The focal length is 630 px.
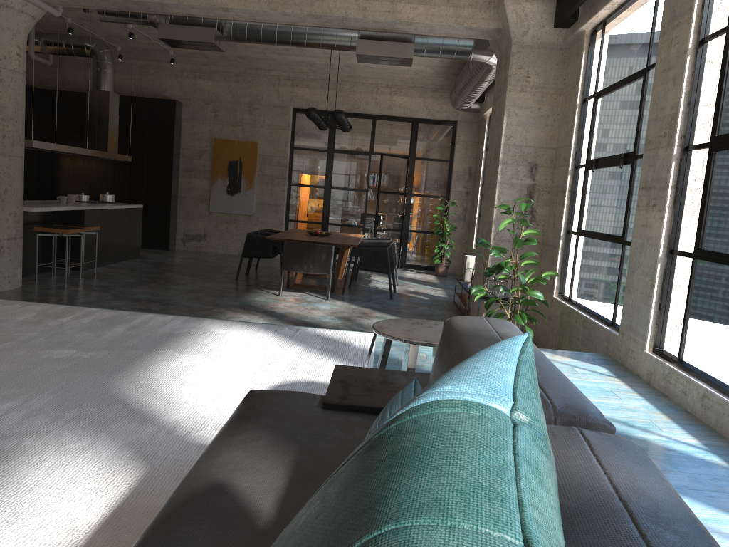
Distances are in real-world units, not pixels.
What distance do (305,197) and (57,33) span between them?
5.37 metres

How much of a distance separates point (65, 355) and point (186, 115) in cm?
1045

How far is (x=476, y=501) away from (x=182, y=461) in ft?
6.50

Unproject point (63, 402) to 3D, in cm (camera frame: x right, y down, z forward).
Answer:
(-129, 55, 270)

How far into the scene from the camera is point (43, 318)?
417cm

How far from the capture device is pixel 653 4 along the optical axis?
4.53 meters

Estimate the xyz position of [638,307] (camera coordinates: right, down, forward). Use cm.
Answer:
(180, 22, 414)

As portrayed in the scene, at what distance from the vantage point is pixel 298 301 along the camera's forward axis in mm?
8283

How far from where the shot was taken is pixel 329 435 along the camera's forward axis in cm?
159

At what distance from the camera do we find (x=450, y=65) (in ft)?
35.7

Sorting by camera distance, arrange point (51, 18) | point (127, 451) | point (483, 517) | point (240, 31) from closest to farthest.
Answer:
1. point (483, 517)
2. point (127, 451)
3. point (240, 31)
4. point (51, 18)

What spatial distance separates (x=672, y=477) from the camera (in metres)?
2.47

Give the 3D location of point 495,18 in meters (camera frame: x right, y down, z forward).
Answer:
(1.38, -2.69, 6.68)

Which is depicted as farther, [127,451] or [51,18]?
[51,18]

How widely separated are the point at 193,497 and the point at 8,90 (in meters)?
7.32

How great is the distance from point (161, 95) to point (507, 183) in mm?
8864

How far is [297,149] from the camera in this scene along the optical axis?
13.2m

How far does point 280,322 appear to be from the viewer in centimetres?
690

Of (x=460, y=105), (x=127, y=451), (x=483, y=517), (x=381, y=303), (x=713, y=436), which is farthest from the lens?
(x=460, y=105)

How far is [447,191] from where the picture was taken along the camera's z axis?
13168mm

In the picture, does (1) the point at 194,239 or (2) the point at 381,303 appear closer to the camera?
(2) the point at 381,303

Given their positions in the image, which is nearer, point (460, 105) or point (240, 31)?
point (240, 31)

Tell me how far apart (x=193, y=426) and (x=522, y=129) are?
5.13 m
